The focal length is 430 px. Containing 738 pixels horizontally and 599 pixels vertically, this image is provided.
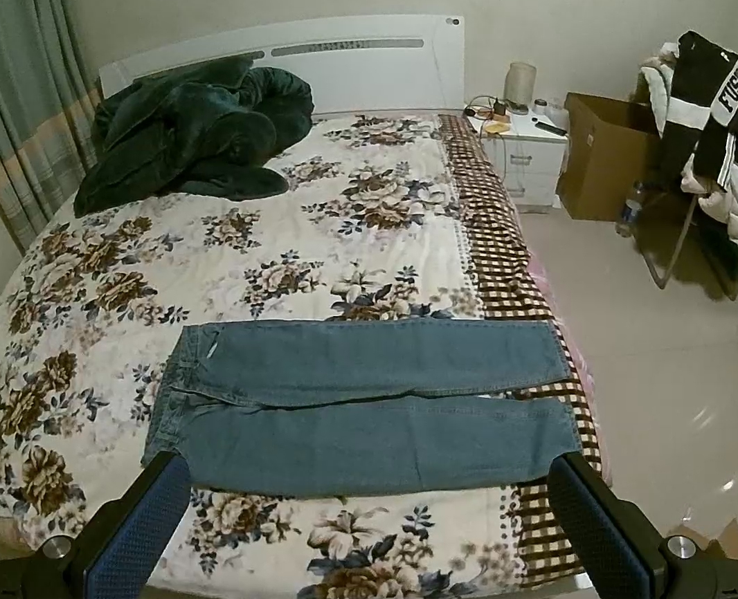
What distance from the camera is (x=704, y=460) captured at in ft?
3.639

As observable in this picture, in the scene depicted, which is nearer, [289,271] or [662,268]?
[289,271]

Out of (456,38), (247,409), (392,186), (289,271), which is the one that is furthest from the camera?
(456,38)

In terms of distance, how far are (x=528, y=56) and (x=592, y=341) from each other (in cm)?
141.0

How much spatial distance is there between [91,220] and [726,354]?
2.718m

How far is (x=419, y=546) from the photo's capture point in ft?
2.086

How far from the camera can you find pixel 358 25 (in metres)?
1.657

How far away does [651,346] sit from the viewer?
4.894 ft

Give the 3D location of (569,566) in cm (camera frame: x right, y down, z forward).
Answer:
(35.3, 45.9, 57.9)

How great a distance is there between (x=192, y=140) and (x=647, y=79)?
194.7 centimetres

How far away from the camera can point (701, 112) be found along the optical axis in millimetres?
1239

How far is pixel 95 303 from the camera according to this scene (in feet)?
3.379

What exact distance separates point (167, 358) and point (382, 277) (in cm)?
54.8

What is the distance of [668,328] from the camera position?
1.548 meters

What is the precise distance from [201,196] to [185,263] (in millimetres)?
364

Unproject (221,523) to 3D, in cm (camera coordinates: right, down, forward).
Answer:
(-27.2, 40.6, 66.9)

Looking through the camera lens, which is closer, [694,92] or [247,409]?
[247,409]

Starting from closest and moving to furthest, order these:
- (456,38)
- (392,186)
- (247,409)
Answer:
(247,409)
(392,186)
(456,38)

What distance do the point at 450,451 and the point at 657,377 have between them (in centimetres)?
118.5

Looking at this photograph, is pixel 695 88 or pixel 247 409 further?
pixel 695 88

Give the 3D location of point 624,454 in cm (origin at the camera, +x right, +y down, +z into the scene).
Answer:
(86.4, 50.7, 118.1)

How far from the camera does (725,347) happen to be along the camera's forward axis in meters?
1.459

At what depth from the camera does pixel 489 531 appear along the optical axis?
637mm
